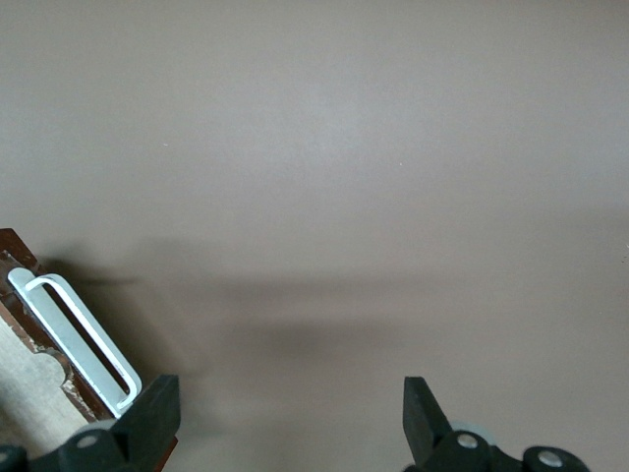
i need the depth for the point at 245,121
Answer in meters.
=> roughly 0.524 m
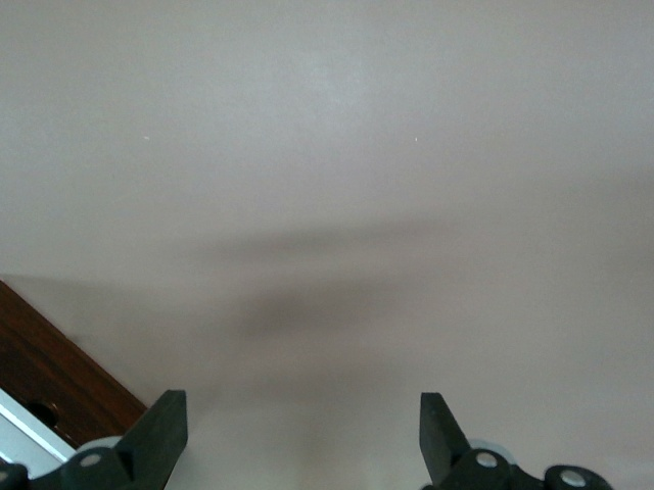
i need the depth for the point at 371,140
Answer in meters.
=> roughly 0.492 m
